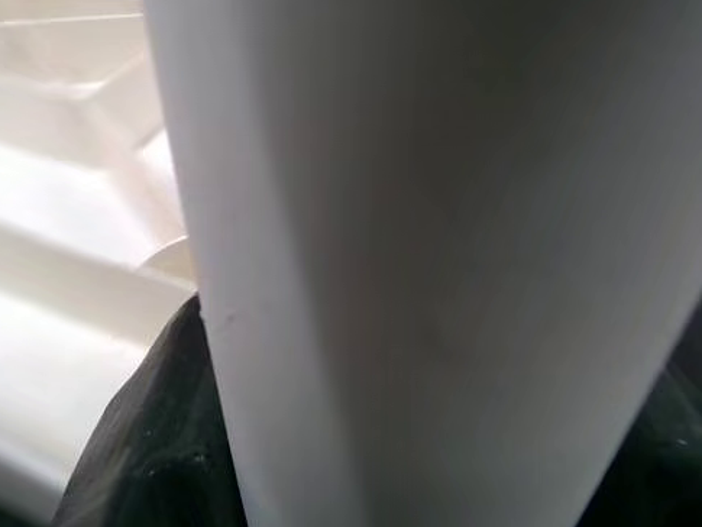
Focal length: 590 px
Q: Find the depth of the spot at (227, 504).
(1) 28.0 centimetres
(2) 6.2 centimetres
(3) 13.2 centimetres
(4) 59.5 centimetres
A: (2) 6.2 centimetres
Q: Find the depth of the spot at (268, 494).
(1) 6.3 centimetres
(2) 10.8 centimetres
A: (1) 6.3 centimetres
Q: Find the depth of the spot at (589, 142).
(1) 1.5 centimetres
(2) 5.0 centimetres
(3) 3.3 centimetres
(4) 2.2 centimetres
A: (2) 5.0 centimetres
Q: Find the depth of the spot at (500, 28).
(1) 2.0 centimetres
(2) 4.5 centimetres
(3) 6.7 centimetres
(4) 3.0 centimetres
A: (2) 4.5 centimetres
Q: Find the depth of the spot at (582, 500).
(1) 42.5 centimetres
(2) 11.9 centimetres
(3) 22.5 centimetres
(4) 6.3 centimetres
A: (4) 6.3 centimetres
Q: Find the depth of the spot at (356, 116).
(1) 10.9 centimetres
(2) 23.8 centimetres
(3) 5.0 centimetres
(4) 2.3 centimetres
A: (3) 5.0 centimetres
